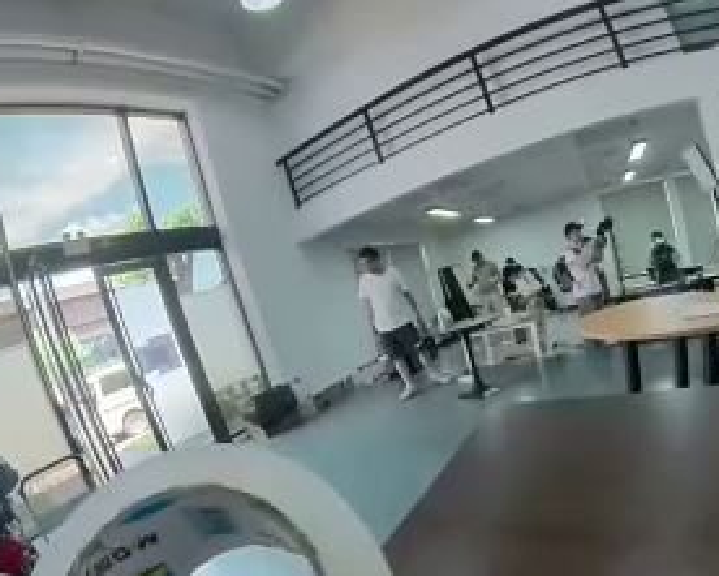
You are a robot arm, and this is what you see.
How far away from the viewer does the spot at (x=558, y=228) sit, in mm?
Roughly 5845 millimeters.
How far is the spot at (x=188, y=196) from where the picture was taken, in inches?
It's roughly 173.2 inches from the lens.
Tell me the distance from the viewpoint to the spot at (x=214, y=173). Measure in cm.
441.2 centimeters or so.
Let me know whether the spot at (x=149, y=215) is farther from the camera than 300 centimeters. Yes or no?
Yes.
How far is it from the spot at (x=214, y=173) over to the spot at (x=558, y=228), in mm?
The distance is about 4874 millimeters.
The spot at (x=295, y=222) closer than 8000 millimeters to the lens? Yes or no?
Yes.
